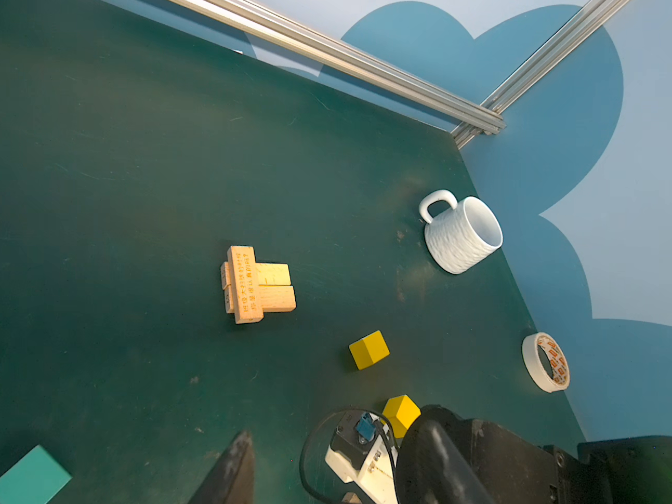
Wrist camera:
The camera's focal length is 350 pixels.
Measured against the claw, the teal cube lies left.
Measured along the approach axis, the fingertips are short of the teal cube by 7.5 centimeters.
